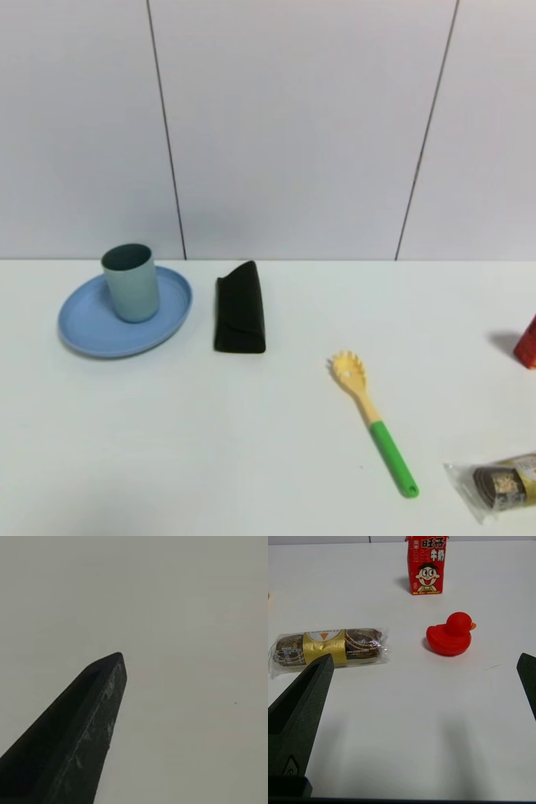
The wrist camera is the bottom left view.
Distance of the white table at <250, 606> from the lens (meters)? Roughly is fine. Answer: About 0.28 m.
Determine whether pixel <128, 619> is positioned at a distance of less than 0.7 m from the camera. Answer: Yep.
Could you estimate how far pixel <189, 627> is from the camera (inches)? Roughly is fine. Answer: About 11 in.
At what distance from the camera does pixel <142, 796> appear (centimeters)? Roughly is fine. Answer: About 20 cm.
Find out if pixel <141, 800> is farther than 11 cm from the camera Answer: Yep.
